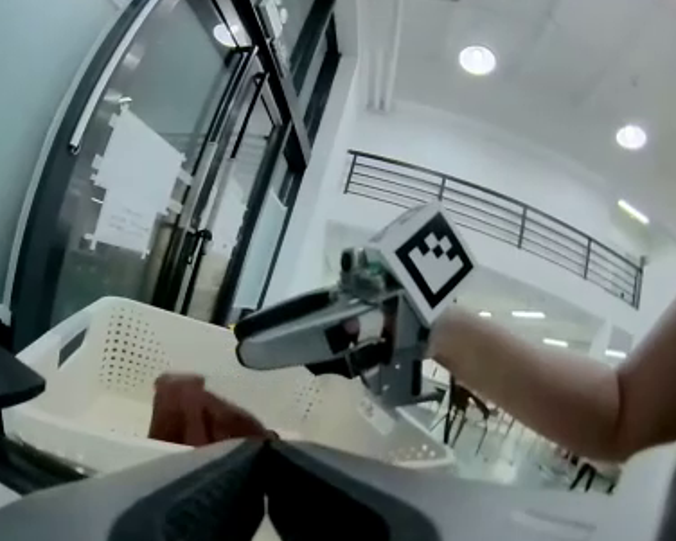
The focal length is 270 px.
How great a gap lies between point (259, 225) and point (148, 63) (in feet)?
4.956

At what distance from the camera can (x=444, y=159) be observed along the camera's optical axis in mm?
3989

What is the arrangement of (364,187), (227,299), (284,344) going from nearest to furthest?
1. (284,344)
2. (227,299)
3. (364,187)

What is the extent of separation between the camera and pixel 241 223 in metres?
1.945

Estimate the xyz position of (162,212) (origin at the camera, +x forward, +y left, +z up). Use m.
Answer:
(1.117, 0.818, 0.305)

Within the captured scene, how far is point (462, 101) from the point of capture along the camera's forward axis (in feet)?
12.445

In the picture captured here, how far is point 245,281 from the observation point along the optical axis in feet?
7.173

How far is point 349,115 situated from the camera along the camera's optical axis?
11.095 ft

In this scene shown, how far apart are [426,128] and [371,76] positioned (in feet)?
3.601

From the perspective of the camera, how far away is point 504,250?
3844mm

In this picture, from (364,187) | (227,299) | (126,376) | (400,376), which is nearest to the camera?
(400,376)

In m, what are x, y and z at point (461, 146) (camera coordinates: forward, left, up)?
(4.017, -1.886, 1.836)

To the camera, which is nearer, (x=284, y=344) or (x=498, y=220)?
(x=284, y=344)

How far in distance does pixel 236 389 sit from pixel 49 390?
0.258 meters

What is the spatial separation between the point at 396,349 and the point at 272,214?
239.4 cm

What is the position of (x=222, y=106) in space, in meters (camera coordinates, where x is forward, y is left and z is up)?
(1.310, 0.578, 0.930)

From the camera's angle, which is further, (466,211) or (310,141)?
(466,211)

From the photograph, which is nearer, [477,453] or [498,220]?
[477,453]

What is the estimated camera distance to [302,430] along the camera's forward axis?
1.246 feet

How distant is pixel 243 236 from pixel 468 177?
11.282 feet

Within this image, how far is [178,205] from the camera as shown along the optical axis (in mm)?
1224

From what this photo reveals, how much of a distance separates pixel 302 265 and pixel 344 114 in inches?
73.56

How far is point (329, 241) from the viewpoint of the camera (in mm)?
3709
